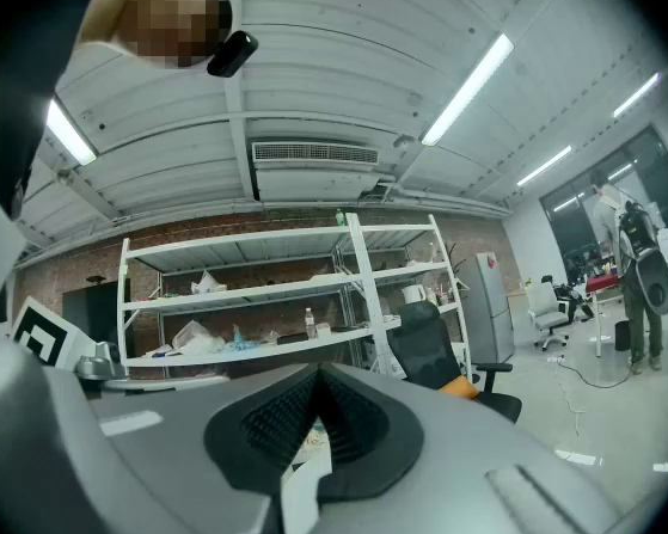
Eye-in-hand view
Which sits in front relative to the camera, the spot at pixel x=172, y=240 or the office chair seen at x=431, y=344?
Closer: the office chair seen at x=431, y=344

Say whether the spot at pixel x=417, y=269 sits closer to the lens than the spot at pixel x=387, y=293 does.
yep

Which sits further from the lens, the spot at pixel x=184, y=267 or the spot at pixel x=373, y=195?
I think the spot at pixel x=373, y=195.

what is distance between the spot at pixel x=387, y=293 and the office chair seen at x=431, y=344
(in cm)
Close to 108 centimeters.

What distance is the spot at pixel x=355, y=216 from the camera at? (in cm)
It's roughly 154 centimeters from the lens.

